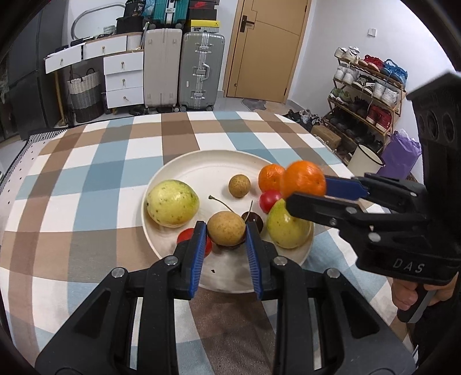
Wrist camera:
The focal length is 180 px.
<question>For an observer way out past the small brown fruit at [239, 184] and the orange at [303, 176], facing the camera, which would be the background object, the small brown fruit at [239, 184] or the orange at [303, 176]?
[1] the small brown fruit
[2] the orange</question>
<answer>2</answer>
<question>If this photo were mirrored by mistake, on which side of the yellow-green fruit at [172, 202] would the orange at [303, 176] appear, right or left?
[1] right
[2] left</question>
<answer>2</answer>
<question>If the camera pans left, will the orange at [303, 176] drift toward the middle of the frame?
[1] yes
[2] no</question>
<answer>2</answer>
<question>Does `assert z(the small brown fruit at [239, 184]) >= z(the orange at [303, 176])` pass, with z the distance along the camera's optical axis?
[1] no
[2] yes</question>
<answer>2</answer>
